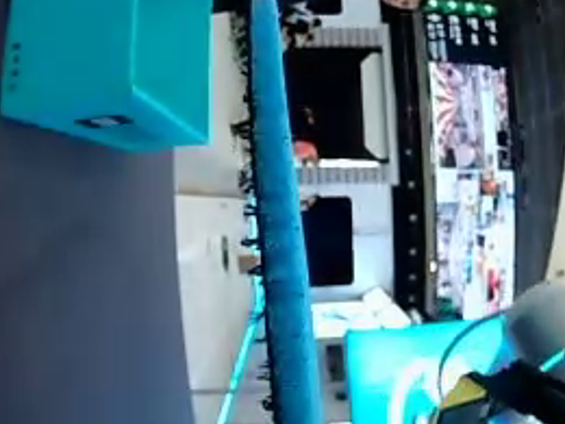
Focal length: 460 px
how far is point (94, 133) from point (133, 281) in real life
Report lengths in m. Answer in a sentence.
The direct distance between point (133, 281) and point (94, 133) works out to 0.29 m.
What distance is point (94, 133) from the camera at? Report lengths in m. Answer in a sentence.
The depth of point (94, 133) is 0.52 m.
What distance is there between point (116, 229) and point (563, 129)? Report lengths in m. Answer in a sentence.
Going straight from point (116, 229) to point (563, 129) covers 6.14 m.
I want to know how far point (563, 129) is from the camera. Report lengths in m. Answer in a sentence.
From the lens, point (563, 129) is about 5.22 m away.
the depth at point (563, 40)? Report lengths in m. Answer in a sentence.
The camera is separated from point (563, 40) by 4.90 m.
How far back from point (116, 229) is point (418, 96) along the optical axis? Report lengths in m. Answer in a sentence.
With point (116, 229) set to zero depth, point (418, 96) sits at 6.08 m.
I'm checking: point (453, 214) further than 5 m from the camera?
yes
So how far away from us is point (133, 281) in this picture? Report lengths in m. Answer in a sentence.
The camera sees point (133, 281) at a depth of 0.72 m.
